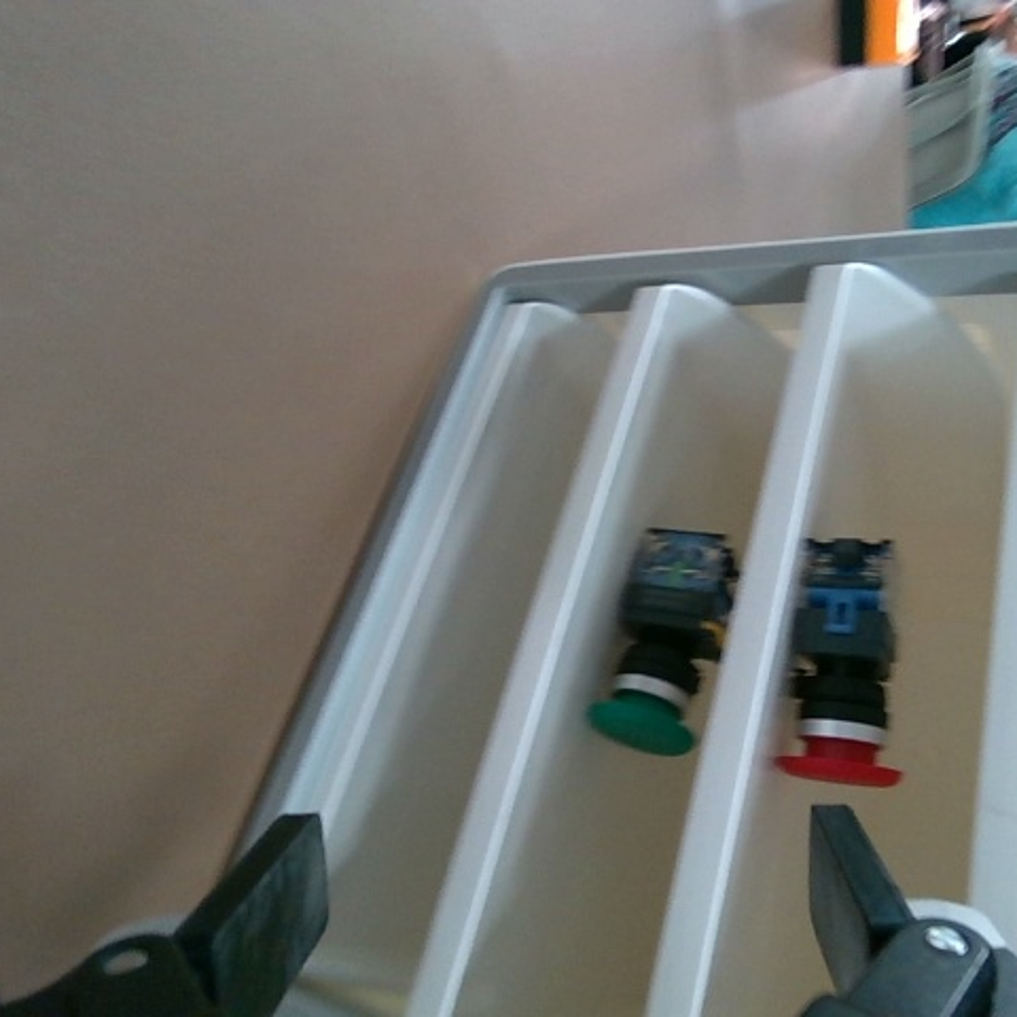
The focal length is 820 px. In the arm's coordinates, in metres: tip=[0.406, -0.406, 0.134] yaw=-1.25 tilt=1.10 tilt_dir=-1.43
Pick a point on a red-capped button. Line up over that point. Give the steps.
Red-capped button: pixel (840, 657)
Where the gripper would land: (136, 694)
Gap right in the image ≈ 0.119 m
Gap up in the image ≈ -0.006 m (measured in the arm's xy plane; from this camera angle, the point appears above the landing spot)
Image right, in the arm's axes = (cos(yaw), sin(yaw)) = (cos(-1.25), sin(-1.25)) = (0.315, -0.949)
Image up, in the arm's axes = (-sin(yaw), cos(yaw)) = (0.949, 0.315)
Move = gap right × image right + gap up × image up = 0.119 × (0.315, -0.949) + (-0.006) × (0.949, 0.315) = (0.032, -0.115) m
Target = tip + move = (0.406, -0.406) + (0.032, -0.115) = (0.438, -0.521) m
Distance to move = √(0.032² + (-0.115)²) = 0.119 m
Lined up already (within 0.02 m)? 0.119 ≥ 0.02, so no
